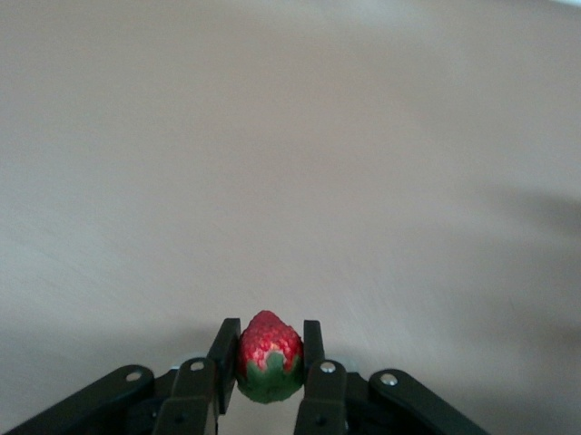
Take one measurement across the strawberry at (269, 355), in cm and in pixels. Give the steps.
Actual size ≈ 3.5 cm
Edge pixels: (269, 311), (269, 401)
Size in the image = 401 − 311 = 90 px
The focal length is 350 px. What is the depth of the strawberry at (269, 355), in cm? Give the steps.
Distance = focal length × actual size ÷ size in the image = 350 × 3.5 ÷ 90 = 13.6 cm
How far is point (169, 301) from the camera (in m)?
0.224
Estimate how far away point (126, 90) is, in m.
0.267
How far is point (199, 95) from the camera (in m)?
0.273
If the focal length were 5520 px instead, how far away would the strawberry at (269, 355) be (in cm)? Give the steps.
Distance = focal length × actual size ÷ size in the image = 5520 × 3.5 ÷ 90 = 214.7 cm
